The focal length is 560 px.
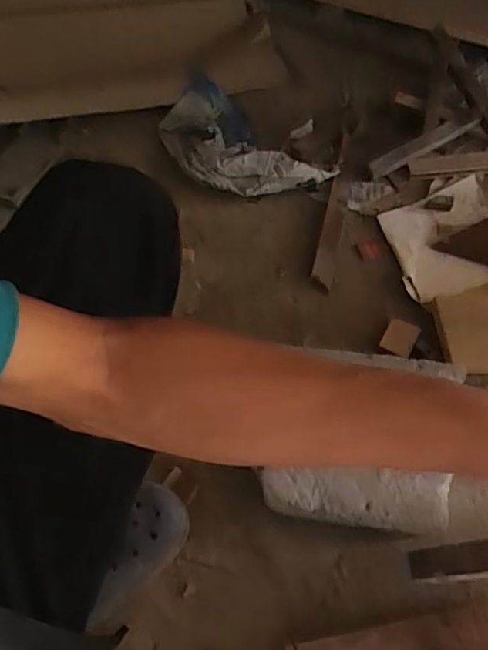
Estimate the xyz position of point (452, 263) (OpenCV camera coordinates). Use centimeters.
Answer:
(31.1, -9.3, 82.2)

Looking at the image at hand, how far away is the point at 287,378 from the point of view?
313 millimetres

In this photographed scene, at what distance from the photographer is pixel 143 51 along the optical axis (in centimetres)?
94.2

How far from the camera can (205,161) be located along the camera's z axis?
34.90 inches

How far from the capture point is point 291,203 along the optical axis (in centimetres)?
87.8

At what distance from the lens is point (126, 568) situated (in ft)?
1.965

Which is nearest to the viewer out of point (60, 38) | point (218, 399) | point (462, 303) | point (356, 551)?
point (218, 399)

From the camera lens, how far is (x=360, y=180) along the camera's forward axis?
0.892 m

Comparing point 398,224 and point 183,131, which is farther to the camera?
point 183,131

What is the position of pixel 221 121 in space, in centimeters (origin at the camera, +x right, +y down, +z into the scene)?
(-3.9, -35.8, 98.2)

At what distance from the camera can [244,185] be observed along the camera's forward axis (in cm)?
89.8

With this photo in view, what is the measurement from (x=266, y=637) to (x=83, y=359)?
0.453 m

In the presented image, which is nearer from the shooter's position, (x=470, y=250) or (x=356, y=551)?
(x=356, y=551)

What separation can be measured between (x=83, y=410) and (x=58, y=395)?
0.060 feet

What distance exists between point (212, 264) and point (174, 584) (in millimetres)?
442

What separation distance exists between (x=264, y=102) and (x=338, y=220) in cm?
31.4

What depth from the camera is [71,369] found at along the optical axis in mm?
320

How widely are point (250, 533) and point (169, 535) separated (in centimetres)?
11.0

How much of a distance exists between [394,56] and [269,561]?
876 millimetres

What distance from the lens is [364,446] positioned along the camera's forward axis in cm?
30.9

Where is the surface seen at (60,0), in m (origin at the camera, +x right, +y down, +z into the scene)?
(-0.306, -0.543, 0.943)

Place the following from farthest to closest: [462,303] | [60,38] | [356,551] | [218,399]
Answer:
[60,38], [462,303], [356,551], [218,399]
